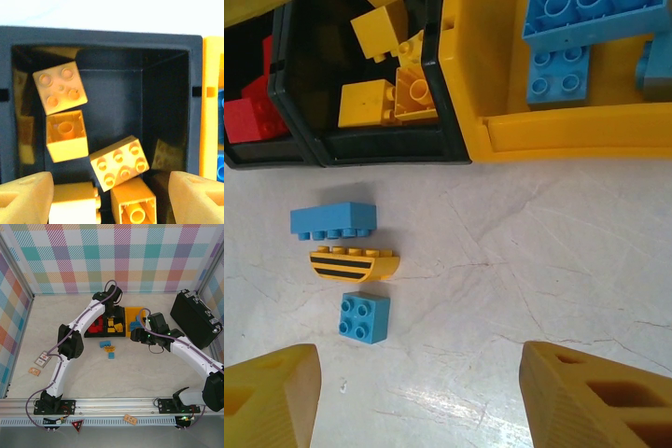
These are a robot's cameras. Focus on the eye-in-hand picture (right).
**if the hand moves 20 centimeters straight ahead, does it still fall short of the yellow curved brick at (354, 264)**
No

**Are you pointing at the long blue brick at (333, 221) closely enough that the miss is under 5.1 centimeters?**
No

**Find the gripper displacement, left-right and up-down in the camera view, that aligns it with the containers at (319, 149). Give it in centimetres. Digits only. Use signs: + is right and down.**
-6.9, -0.5

